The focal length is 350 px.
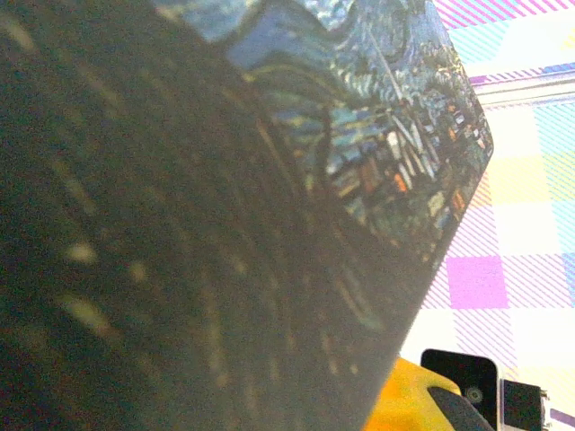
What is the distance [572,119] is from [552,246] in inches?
9.14

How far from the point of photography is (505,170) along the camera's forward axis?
24.59 inches

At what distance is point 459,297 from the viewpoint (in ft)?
1.954

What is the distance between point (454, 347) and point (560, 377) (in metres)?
0.150

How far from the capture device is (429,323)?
1.961ft

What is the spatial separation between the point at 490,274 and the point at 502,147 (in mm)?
232

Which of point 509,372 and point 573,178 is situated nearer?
point 509,372

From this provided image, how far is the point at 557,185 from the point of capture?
597mm

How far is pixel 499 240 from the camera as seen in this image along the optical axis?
60.1 centimetres

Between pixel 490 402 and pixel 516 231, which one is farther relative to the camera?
pixel 516 231

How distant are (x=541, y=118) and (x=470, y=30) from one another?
0.241 m

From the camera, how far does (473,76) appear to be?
619 mm

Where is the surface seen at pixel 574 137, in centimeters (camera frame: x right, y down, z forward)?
(50.9, -13.7, 60.8)

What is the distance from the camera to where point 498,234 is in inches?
23.75

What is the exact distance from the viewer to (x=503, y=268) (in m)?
0.589

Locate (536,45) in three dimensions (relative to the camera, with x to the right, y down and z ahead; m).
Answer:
(0.396, -0.267, 0.544)
